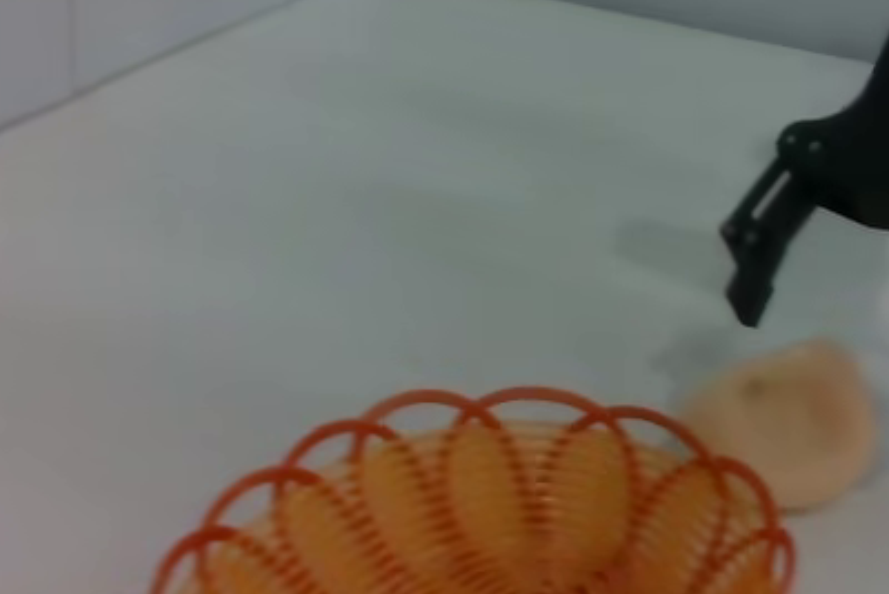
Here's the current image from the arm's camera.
> How wide does the pastry near (x=790, y=419) measure?
(1) 3.6 inches
(2) 2.1 inches
2
> The pastry near (x=790, y=419) — depth?
(1) 17.4 inches
(2) 36.2 inches
(3) 75.5 inches
(4) 157.4 inches
1
